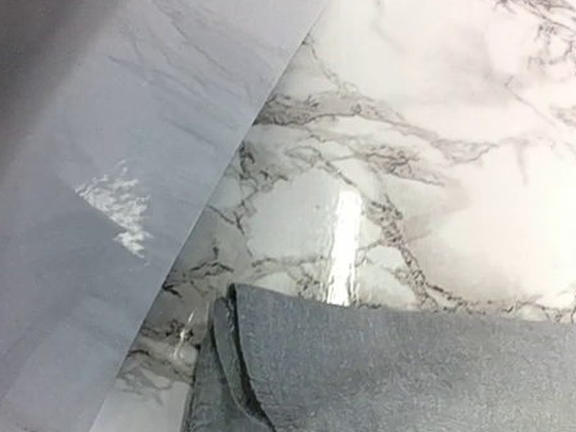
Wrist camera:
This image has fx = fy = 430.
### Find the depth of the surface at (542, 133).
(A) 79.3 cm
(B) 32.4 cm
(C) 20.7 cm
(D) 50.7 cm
(C) 20.7 cm

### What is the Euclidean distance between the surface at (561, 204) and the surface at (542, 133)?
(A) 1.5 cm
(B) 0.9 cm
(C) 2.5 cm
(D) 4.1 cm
(D) 4.1 cm

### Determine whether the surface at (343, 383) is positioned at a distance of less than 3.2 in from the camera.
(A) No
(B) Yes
(A) No

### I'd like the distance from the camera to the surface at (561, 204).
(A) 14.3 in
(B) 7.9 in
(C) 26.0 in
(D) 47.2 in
(B) 7.9 in

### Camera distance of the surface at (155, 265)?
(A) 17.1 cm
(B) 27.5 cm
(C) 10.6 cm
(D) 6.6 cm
(A) 17.1 cm

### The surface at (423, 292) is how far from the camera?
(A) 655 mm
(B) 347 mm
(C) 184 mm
(C) 184 mm

